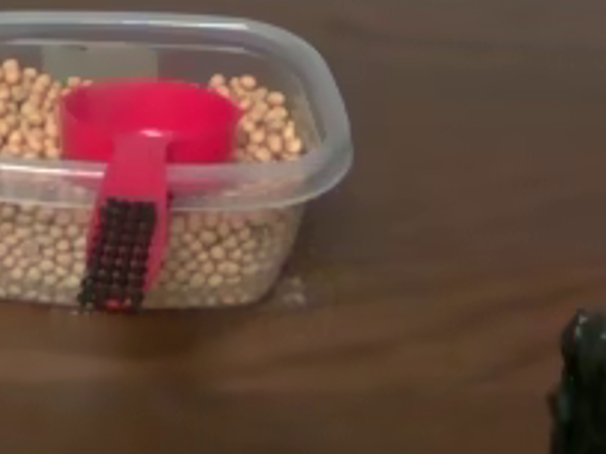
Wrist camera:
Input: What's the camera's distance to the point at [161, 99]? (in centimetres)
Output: The point at [161, 99] has a depth from the camera of 36.3 cm.
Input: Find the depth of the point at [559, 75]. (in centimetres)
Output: From where the picture was taken, the point at [559, 75] is about 55.4 cm away.
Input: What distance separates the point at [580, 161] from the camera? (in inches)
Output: Seen from the camera, the point at [580, 161] lies at a depth of 19.1 in.
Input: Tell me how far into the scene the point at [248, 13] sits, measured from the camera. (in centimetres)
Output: The camera is separated from the point at [248, 13] by 57.0 cm.
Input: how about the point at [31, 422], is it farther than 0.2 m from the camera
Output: Yes.
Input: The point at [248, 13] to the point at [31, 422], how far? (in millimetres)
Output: The real-world distance between the point at [248, 13] and the point at [31, 422] is approximately 328 mm.
